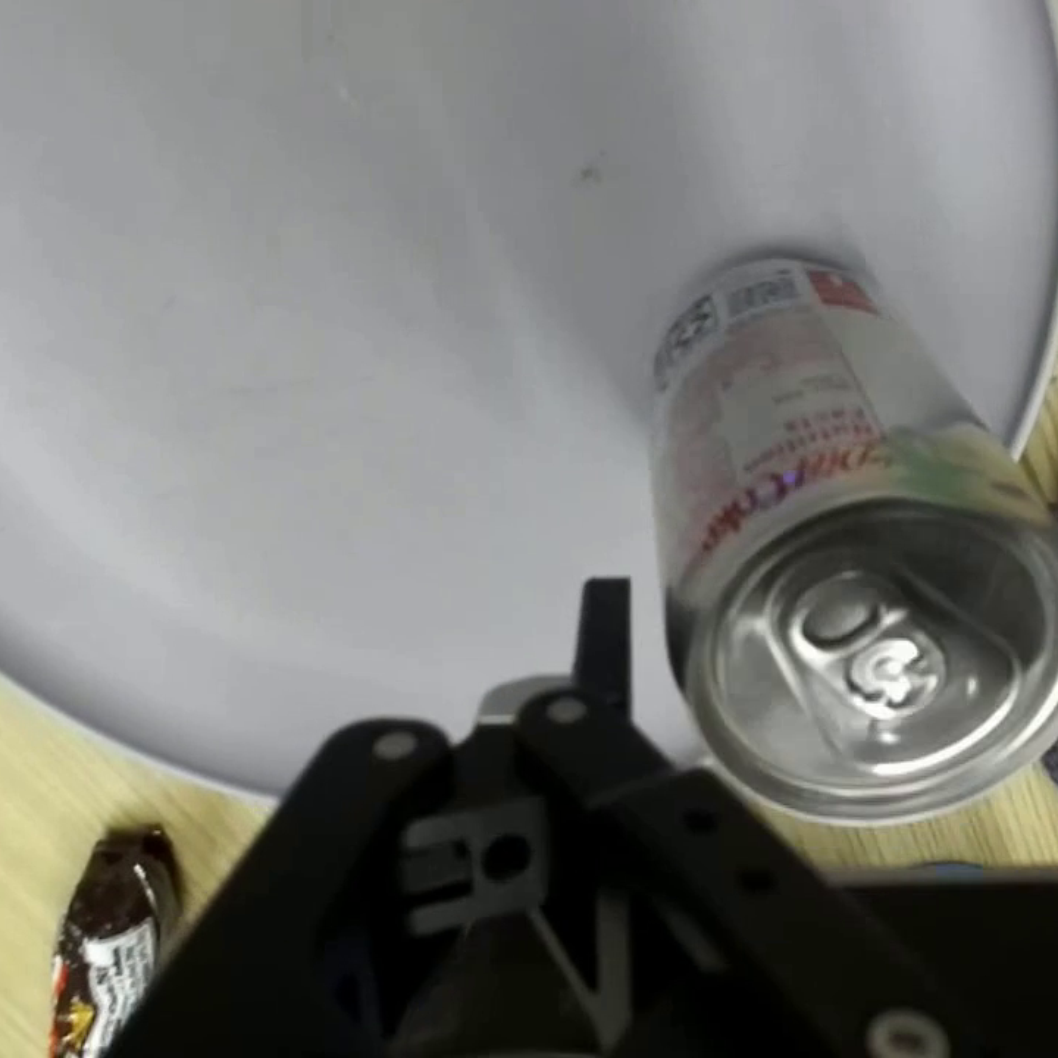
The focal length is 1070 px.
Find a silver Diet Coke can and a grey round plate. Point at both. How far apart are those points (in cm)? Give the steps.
Silver Diet Coke can: at (778, 397), depth ≈ 15.9 cm
Grey round plate: at (249, 369), depth ≈ 23.0 cm
Offset across the image ≈ 10.5 cm
Depth offset = 23.0 - 15.9 = 7.1 cm
Straight-line distance = sqrt(offset across the image^2 + depth offset^2) = sqrt(10.5^2 + 7.1^2) = 12.7 cm
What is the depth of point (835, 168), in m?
0.214
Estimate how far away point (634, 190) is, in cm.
21.5
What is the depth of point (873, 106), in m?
0.208
